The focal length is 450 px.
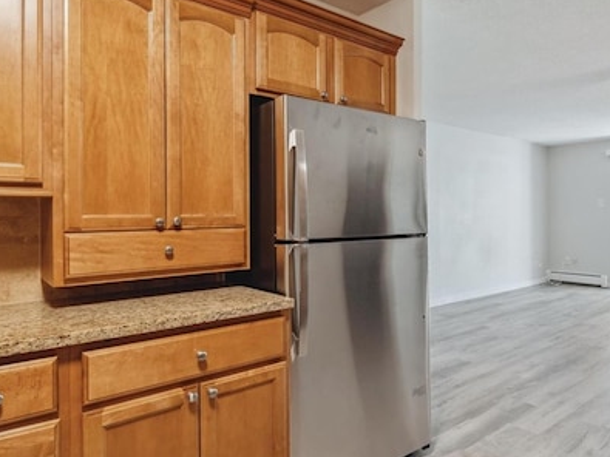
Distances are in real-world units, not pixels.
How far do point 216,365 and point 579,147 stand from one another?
25.4ft

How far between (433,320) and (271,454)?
380cm

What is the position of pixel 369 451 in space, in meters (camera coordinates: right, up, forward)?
(0.31, -1.03, 2.10)

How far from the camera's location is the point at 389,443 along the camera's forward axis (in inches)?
85.5

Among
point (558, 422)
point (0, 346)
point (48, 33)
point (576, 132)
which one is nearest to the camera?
point (0, 346)

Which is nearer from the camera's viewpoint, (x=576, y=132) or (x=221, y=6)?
(x=221, y=6)

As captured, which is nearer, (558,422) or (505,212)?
(558,422)

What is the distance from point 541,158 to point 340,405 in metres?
7.23

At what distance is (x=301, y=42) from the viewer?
207cm

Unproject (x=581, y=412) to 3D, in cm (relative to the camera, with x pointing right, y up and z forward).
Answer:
(175, -117, 267)

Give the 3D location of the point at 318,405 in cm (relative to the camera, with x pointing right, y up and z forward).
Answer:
(7, -74, 193)

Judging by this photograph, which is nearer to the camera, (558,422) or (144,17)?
(144,17)

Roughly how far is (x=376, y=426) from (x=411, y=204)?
107cm

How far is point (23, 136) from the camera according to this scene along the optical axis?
162 cm

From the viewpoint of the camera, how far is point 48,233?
5.98 feet

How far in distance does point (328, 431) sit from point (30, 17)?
188 cm

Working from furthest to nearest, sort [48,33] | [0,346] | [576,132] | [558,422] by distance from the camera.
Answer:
[576,132]
[558,422]
[48,33]
[0,346]

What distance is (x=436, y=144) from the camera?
233 inches

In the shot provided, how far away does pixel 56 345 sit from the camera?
1426mm

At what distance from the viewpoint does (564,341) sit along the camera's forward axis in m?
4.13

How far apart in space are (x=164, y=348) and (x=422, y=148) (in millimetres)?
1484

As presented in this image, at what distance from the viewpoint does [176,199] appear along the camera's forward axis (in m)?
1.84

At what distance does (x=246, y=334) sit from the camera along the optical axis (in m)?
1.74
